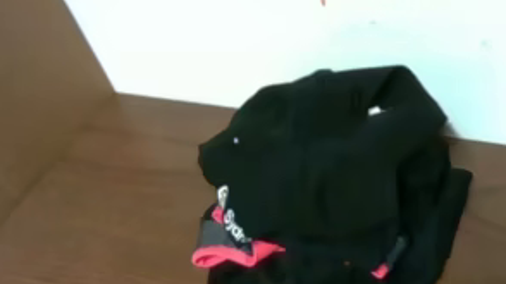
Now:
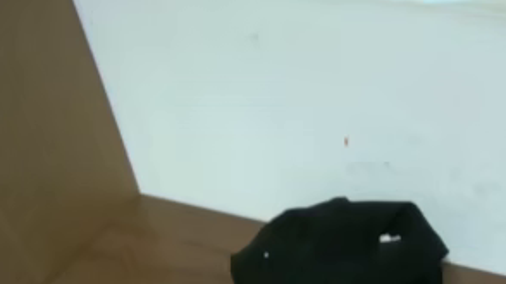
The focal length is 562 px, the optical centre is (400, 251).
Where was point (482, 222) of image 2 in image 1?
[491, 85]
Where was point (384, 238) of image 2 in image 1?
[373, 111]
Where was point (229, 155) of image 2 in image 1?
[197, 35]
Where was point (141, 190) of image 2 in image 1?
[116, 88]
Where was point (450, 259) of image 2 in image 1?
[458, 132]
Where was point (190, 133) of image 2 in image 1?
[149, 13]
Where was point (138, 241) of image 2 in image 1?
[116, 144]
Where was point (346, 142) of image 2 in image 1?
[323, 1]
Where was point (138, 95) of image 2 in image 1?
out of view
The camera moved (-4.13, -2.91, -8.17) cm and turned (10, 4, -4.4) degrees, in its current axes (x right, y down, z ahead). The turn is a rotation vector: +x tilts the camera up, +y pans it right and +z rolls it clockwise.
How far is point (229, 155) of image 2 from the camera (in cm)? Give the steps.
Match in image 1: (197, 35)
Lens distortion: small
Without the rotation = (197, 35) rotated by (-10, -4, 4.4) degrees = (177, 122)
Disparity in x = 177 - 229 = -52 px
Pixels from centre = 177 - 400 = -223 px
Depth = (focal length * move right - pixels from centre * move ahead) / disparity = (562 * (-4.13) - (-223) * (-8.17)) / (-52) = (-2321.06 - 1821.91) / (-52) = -4142.97 / (-52) = 79.7 cm
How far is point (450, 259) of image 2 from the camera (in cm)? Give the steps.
Match in image 1: (458, 132)
Lens distortion: small
Without the rotation = (458, 132) rotated by (-10, -4, 4.4) degrees = (423, 235)
Disparity in x = 423 - 450 = -27 px
Pixels from centre = 423 - 400 = 23 px
Depth = (focal length * move right - pixels from centre * move ahead) / disparity = (562 * (-4.13) - 23 * (-8.17)) / (-27) = (-2321.06 - (-187.91)) / (-27) = -2133.15 / (-27) = 79.0 cm
